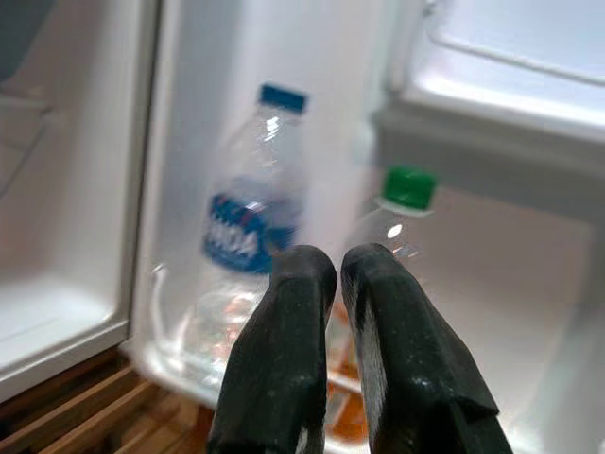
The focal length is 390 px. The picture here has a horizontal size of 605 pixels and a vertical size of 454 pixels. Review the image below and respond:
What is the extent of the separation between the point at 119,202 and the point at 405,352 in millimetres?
368

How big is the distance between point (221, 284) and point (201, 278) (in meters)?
0.015

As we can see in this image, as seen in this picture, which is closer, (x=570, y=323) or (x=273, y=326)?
(x=273, y=326)

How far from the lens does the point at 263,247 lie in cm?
24.8

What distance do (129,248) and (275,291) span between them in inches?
13.68

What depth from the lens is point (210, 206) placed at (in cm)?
26.0

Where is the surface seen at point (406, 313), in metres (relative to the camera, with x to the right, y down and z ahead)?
(0.018, 0.014, 0.067)

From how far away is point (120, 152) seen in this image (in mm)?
351

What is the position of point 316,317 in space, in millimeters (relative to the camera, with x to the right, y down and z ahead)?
(2, 15, 68)

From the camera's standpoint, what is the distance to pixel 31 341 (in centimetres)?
35.4

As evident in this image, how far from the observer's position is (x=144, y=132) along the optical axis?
1.097ft

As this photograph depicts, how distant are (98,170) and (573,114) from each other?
1.254ft

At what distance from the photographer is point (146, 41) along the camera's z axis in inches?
12.07

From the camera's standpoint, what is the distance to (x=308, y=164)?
272 millimetres

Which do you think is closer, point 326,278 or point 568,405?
point 326,278

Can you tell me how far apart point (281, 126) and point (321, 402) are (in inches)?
8.94

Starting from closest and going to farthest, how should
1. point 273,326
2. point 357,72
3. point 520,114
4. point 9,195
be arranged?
1. point 273,326
2. point 520,114
3. point 357,72
4. point 9,195

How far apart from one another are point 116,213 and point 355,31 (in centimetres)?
27.7

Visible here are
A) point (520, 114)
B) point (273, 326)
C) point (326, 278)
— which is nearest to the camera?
point (273, 326)

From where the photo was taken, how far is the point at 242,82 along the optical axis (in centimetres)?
25.8

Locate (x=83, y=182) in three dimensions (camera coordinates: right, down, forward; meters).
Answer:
(-0.225, -0.049, 0.385)

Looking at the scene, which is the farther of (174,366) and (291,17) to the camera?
(174,366)

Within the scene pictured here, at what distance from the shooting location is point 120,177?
1.180 ft
